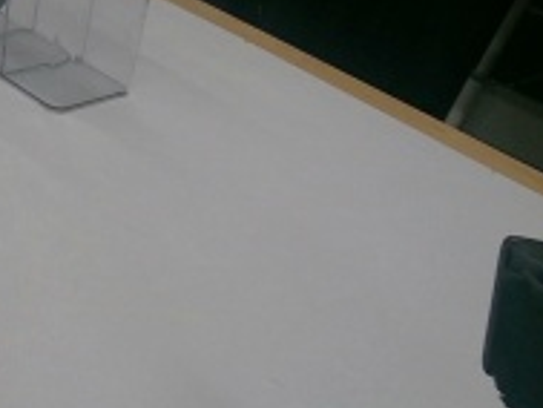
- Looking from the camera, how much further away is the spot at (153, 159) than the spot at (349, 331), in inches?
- around 2.2 inches
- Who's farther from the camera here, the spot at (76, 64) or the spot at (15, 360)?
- the spot at (76, 64)
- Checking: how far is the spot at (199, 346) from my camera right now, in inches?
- around 8.3 inches
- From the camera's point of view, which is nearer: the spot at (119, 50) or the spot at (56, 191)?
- the spot at (56, 191)
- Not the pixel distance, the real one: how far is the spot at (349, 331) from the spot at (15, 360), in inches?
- around 4.9 inches
